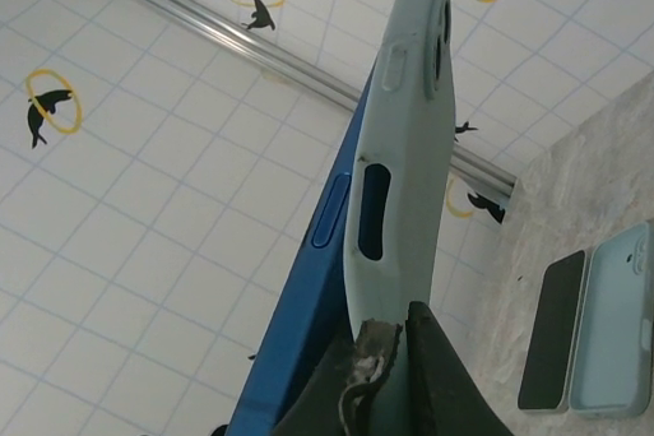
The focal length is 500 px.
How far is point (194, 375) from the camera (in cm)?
61.9
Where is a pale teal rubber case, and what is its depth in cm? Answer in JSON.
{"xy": [611, 383], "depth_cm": 35.8}
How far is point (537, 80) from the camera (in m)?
0.652
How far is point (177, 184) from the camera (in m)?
0.715
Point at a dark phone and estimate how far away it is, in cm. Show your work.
Pixel: (555, 323)
Edges: (538, 409), (571, 254)
Apparent size = √((571 - 538)² + (409 - 254)²) = 158 px
Physical size ≈ 14.5 cm
Depth = focal length × physical size / apparent size = 500 × 14.5 / 158 = 45.9 cm
